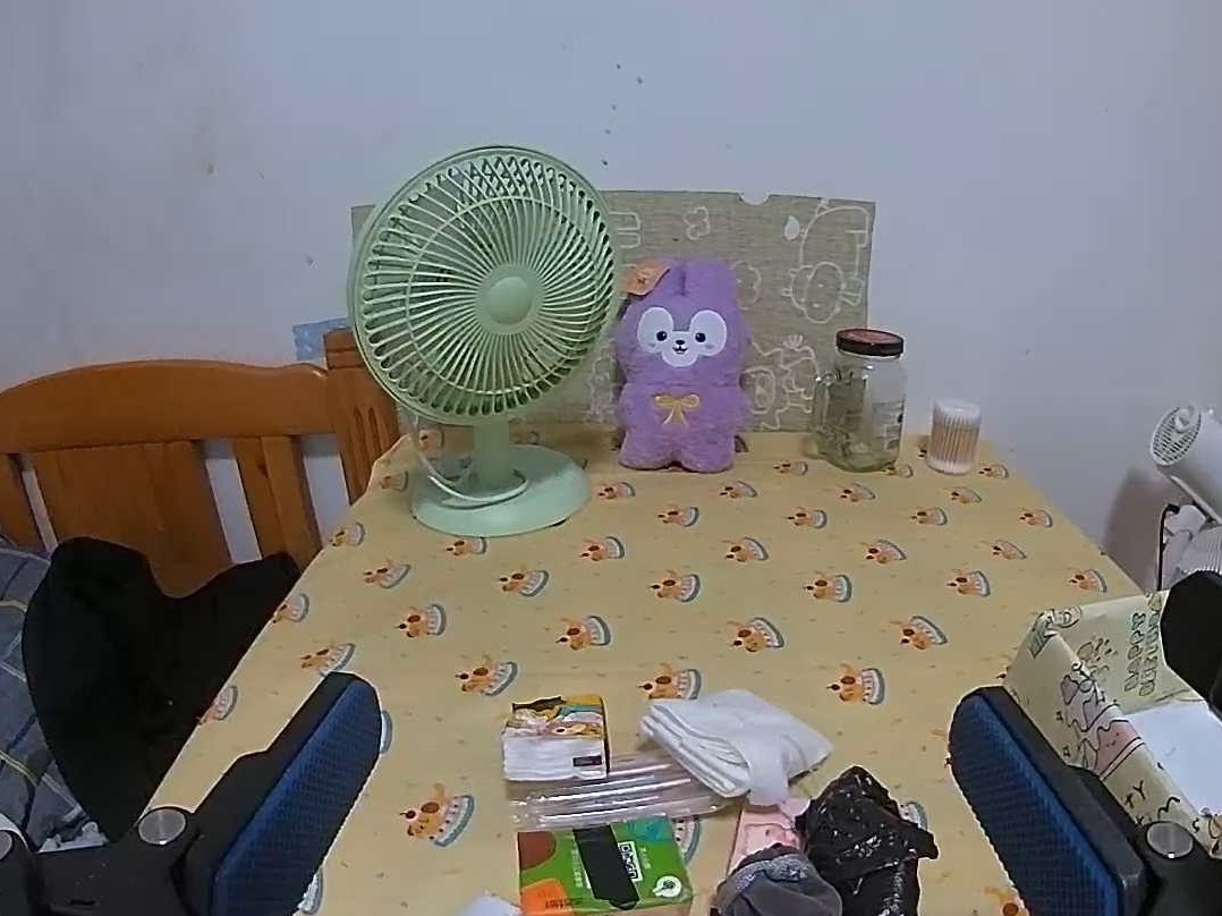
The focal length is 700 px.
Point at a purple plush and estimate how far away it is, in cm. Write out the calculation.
Pixel: (682, 341)
Edges: (681, 263), (681, 465)
Size in pixels = 465 − 263 = 202 px
True size ≈ 21.7 cm
Distance = focal length × true size ÷ size in pixels = 700 × 21.7 ÷ 202 = 75.2 cm
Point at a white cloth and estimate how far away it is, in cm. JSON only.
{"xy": [745, 746], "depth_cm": 30.5}
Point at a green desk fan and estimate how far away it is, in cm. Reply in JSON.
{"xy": [481, 290], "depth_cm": 46.9}
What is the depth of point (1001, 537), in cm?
58.5
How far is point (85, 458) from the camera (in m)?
0.774
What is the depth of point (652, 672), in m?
0.434
